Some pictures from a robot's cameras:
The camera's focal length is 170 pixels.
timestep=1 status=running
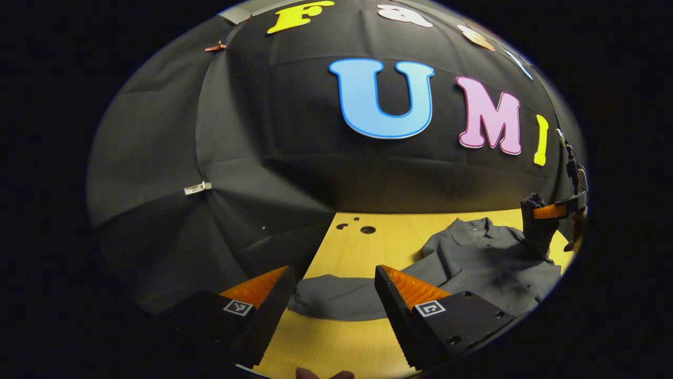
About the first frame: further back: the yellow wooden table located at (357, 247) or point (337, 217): point (337, 217)
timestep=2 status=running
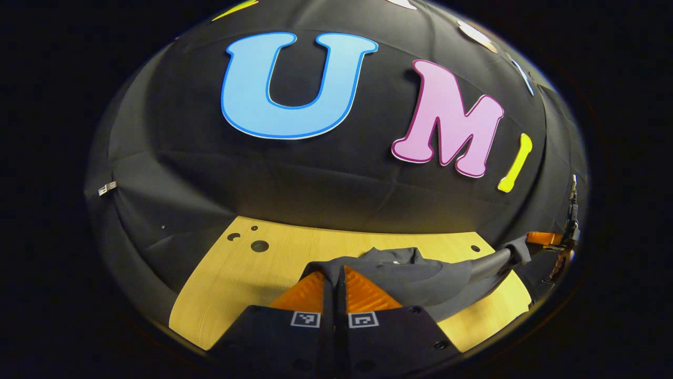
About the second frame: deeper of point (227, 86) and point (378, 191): point (378, 191)
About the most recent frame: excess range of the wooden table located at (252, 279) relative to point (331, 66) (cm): 9.1
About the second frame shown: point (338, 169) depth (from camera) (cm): 39.1
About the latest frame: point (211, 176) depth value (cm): 38.3
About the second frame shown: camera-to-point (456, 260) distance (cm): 45.4
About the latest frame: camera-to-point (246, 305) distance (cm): 24.6
